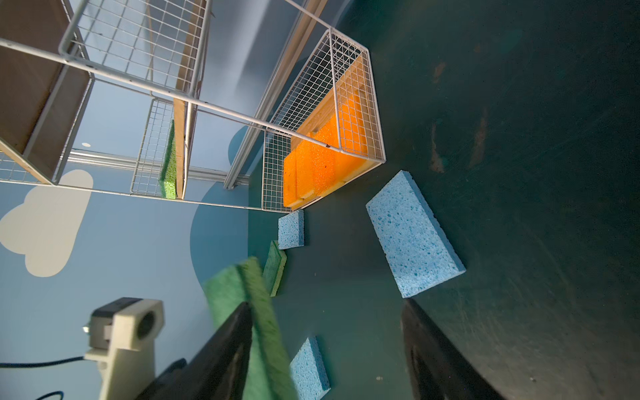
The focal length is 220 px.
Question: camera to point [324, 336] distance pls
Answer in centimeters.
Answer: 39.0 cm

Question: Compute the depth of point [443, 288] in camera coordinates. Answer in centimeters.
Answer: 23.1 cm

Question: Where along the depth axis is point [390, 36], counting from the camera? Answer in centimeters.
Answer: 34.1 cm

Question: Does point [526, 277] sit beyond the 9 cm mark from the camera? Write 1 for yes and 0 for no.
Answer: 1

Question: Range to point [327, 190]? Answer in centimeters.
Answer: 38.9 cm

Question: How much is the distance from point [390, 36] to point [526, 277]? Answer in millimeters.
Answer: 331 mm

